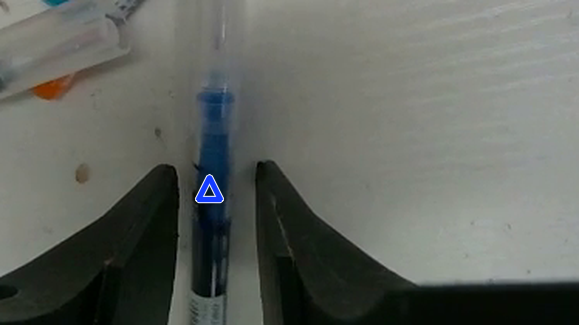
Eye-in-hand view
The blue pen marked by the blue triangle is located 3 mm from the end effector's fingertips.
